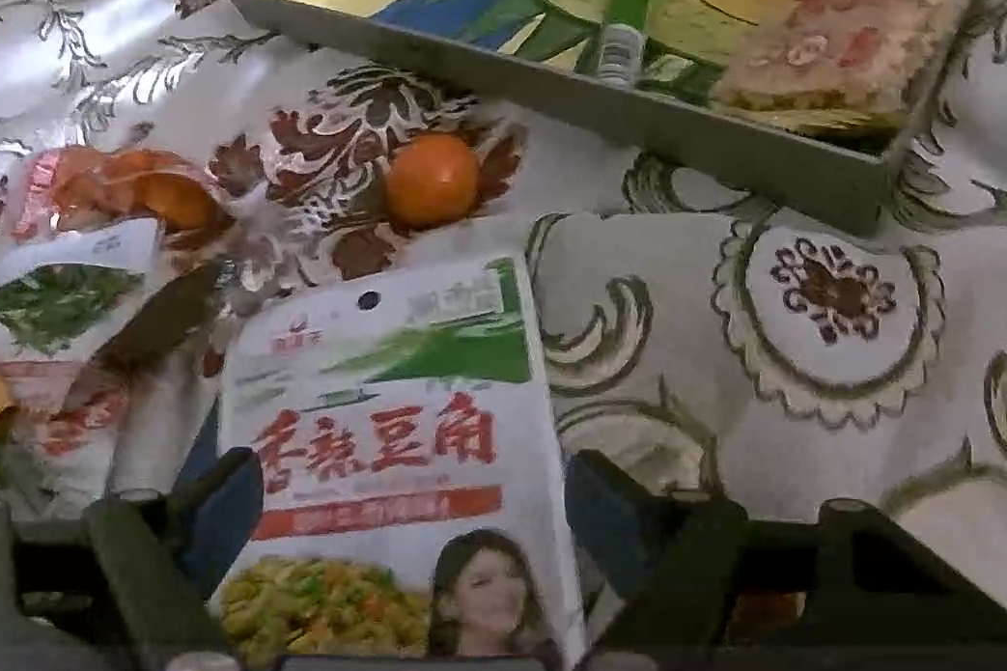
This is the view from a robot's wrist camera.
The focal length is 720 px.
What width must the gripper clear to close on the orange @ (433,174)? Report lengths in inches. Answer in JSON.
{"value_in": 1.3}
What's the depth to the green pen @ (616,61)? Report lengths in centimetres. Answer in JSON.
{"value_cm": 24.3}
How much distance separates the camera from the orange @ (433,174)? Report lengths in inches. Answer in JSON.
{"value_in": 9.8}
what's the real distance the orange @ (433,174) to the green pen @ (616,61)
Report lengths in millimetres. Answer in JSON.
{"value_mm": 79}
